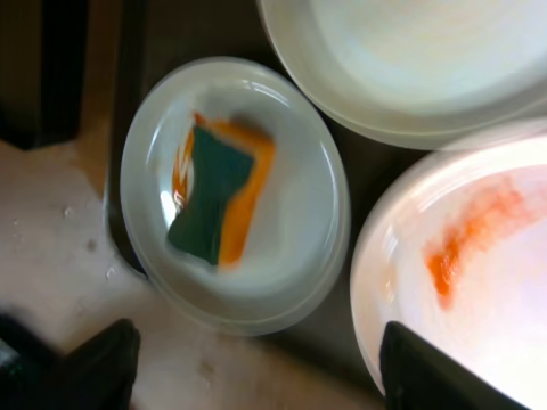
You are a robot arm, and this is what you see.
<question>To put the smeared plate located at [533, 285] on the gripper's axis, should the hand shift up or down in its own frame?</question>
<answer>In gripper coordinates, pointing straight at the smeared plate located at [533, 285] requires the gripper to move down.</answer>
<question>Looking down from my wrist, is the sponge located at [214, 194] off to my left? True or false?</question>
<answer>True</answer>
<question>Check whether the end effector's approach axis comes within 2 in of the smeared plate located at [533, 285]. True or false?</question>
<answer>False</answer>
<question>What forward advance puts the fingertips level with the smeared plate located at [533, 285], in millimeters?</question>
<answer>The approach-axis offset between the TCP and the smeared plate located at [533, 285] is 86 mm.</answer>
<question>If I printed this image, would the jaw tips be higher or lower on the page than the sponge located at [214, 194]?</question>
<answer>In the image, the jaw tips appear lower than the sponge located at [214, 194].</answer>
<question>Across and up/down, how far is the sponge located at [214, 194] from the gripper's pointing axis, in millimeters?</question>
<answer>The alignment correction needed for the sponge located at [214, 194] in gripper coordinates is 28 mm left and 25 mm down.</answer>
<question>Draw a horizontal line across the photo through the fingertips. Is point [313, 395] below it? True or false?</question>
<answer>True.</answer>
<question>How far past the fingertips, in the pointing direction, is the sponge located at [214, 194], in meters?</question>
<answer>Along the tool axis, the sponge located at [214, 194] sits beyond the tool tip by 0.153 m.</answer>
